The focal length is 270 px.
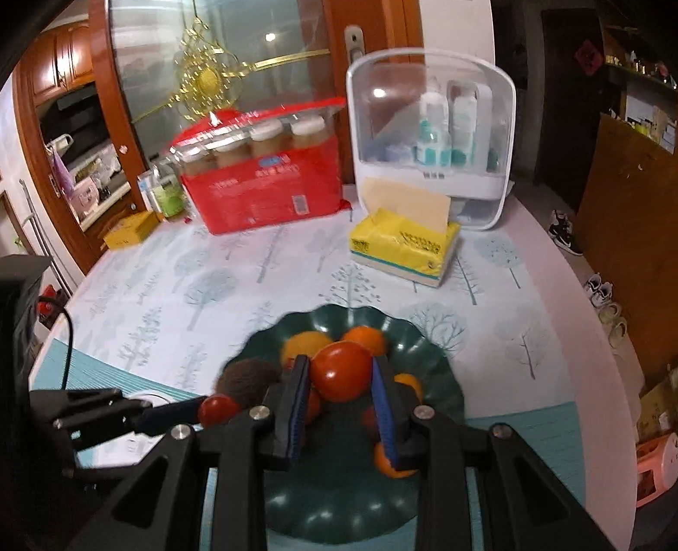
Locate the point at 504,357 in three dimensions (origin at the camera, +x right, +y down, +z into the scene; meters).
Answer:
(0.183, 0.087, 0.240)

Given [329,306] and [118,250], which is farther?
[118,250]

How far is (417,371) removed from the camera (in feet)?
0.771

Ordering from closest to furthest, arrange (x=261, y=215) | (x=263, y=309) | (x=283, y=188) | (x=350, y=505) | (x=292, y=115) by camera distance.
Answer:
1. (x=350, y=505)
2. (x=263, y=309)
3. (x=292, y=115)
4. (x=283, y=188)
5. (x=261, y=215)

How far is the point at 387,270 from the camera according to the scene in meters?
0.354

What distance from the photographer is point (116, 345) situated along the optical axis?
313mm

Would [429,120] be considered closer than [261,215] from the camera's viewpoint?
Yes

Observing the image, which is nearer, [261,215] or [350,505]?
[350,505]

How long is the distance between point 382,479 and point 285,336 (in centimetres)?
17.6

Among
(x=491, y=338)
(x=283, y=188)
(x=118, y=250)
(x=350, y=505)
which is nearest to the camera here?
(x=350, y=505)

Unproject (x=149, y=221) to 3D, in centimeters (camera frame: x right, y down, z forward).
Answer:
(-51.8, -15.8, 58.2)

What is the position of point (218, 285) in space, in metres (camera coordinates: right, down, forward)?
(-0.189, 0.014, 0.383)

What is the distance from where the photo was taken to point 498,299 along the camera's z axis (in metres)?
0.299

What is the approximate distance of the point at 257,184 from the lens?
1.371ft

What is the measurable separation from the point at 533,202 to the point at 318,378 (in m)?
2.655

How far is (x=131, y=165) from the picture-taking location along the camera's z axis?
22.77 inches

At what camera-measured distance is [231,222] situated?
1.551 feet

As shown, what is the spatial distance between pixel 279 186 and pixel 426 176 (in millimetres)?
237

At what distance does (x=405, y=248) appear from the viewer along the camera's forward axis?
12.50 inches

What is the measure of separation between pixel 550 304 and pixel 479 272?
0.388ft

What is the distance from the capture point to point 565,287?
0.960 feet

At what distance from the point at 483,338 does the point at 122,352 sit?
50.9cm

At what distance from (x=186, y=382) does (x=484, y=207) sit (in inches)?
19.75
